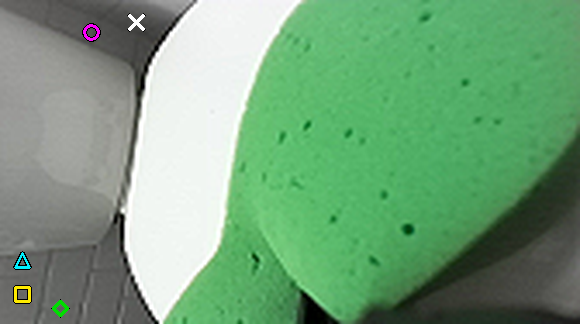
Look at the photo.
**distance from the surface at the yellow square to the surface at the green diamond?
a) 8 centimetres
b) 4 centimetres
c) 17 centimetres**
a

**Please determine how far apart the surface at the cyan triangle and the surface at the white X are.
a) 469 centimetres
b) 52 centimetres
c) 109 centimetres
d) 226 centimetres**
b

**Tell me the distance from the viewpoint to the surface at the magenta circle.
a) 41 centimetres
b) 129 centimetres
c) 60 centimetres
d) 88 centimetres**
c

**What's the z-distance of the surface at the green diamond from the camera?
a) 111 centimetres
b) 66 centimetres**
b

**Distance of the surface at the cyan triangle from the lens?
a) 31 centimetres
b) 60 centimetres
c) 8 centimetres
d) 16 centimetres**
b

